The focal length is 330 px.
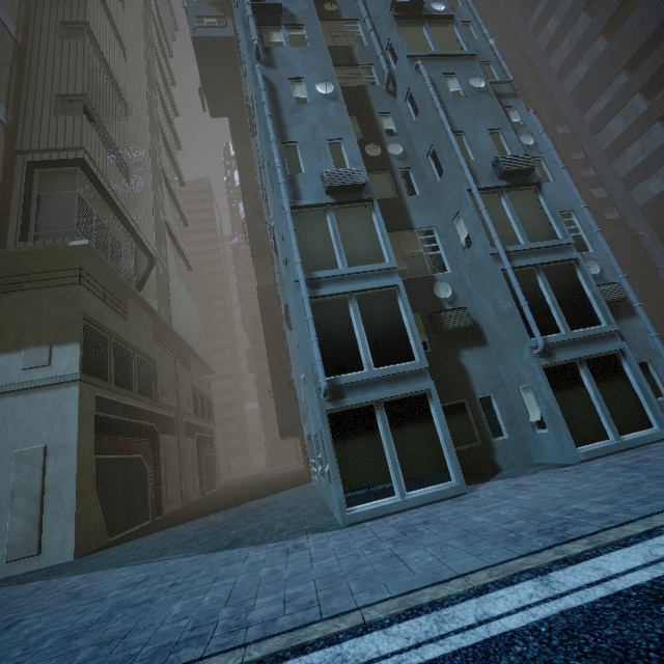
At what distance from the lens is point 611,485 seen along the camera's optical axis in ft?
19.7

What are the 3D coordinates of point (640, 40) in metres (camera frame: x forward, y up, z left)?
(23.11, 20.26, -21.48)

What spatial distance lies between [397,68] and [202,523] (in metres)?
19.6

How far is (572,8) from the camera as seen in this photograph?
27.2 m

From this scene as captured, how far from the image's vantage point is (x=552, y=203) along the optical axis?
1103cm

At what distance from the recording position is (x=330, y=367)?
856 centimetres

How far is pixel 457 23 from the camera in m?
14.0

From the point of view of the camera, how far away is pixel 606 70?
25500 mm

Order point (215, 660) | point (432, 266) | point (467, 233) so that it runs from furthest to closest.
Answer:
point (432, 266) → point (467, 233) → point (215, 660)

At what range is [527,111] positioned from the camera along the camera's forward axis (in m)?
15.0

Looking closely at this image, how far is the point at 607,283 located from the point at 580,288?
2612 mm

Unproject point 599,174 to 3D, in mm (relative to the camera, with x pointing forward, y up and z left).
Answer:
(26781, 12679, -21551)

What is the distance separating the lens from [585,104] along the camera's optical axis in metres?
27.4

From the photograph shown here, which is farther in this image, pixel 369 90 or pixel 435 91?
pixel 369 90

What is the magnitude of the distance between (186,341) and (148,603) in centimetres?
2392

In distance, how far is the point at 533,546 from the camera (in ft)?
13.9

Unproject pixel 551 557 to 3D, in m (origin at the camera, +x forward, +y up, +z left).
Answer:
(3.90, -2.65, -2.58)

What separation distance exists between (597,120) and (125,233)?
36.7 meters

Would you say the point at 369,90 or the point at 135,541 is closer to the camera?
the point at 135,541

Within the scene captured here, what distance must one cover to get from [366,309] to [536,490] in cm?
558

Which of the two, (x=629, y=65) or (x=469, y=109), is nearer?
(x=469, y=109)

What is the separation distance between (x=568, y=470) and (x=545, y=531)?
13.6 feet

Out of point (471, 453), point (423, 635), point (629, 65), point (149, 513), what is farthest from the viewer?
point (629, 65)
